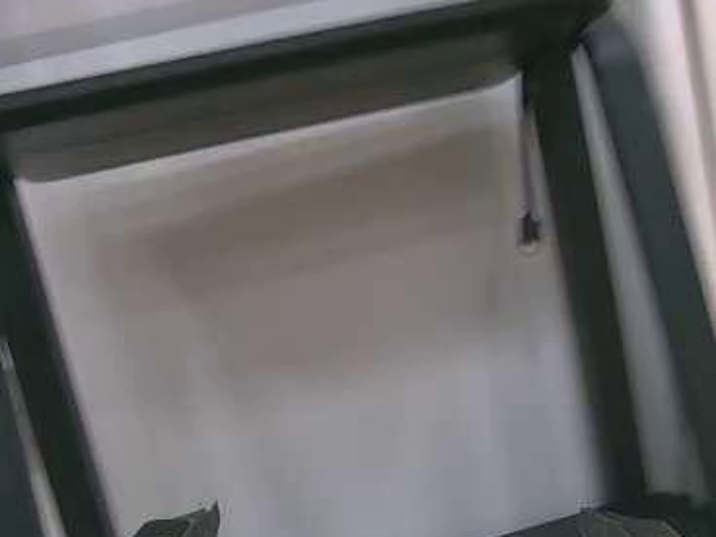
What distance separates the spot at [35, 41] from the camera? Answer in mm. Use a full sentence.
From the lens, the spot at [35, 41] is about 799 mm away.
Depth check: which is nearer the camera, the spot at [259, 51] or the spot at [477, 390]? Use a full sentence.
Out of the spot at [259, 51] and the spot at [477, 390], closest to the camera is the spot at [259, 51].
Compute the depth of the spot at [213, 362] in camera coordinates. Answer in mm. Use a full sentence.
The distance from the camera to the spot at [213, 362] is 827 mm.
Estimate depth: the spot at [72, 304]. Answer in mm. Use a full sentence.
The distance from the camera to the spot at [72, 304] is 811 mm.
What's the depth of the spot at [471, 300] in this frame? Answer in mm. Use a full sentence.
The range from the camera to the spot at [471, 300] is 853 mm.
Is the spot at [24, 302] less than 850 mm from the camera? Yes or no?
yes
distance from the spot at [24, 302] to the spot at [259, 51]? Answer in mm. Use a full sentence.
Going straight from the spot at [24, 302] to the spot at [259, 51] covers 320 mm.
